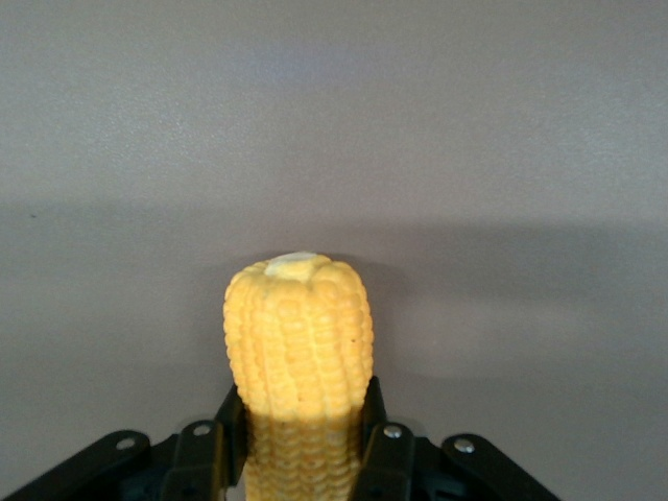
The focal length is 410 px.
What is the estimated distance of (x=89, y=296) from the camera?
168 mm

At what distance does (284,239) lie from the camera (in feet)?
0.524

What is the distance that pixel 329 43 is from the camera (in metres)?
0.147

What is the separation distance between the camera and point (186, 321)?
16.7 cm

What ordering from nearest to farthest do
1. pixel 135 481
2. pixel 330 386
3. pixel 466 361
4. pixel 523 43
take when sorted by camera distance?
1. pixel 135 481
2. pixel 330 386
3. pixel 523 43
4. pixel 466 361

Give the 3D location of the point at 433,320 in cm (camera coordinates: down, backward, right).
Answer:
(2.8, -16.2, 3.9)

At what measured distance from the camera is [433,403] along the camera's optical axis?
6.62 inches

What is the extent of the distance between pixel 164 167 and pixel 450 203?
0.112 meters

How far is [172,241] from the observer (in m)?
0.162

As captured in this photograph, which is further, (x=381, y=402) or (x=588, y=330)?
(x=588, y=330)

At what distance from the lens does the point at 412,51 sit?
14.6cm

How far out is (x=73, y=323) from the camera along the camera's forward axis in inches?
6.69

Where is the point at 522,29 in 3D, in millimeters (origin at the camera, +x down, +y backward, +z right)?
(-80, -144, 67)

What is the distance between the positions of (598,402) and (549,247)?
0.227 feet

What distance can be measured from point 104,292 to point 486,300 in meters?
0.156

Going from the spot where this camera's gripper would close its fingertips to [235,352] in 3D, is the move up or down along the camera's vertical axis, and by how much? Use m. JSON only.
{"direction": "up", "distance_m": 0.028}

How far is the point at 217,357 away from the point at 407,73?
0.444 feet

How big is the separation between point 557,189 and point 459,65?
2.34 inches

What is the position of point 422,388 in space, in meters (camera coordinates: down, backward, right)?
(0.057, -0.167, 0.036)

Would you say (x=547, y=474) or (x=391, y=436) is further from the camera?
(x=547, y=474)

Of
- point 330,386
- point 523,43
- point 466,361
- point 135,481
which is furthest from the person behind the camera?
point 466,361

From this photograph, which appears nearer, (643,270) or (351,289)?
(351,289)

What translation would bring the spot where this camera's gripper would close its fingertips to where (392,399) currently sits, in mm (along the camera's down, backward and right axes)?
(2, -5, 34)

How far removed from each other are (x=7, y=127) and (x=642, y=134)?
24.2 cm

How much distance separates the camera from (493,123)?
0.149m

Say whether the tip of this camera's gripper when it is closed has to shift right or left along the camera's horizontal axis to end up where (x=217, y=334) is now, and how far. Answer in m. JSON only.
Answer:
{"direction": "left", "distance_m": 0.039}

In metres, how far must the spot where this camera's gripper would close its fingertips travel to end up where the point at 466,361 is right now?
0.065
